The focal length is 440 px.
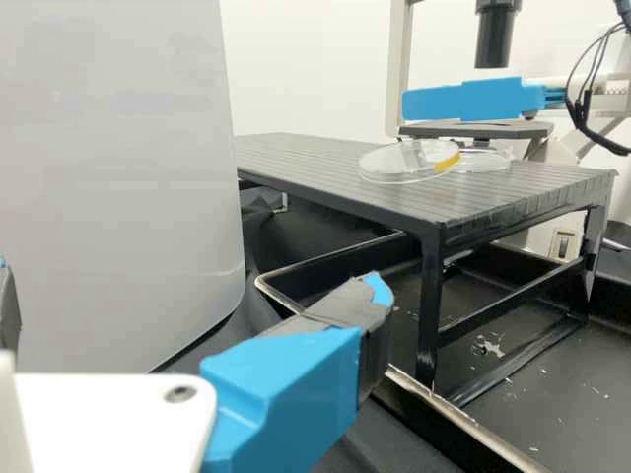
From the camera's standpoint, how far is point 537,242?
1.762 feet

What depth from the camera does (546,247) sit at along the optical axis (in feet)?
1.76
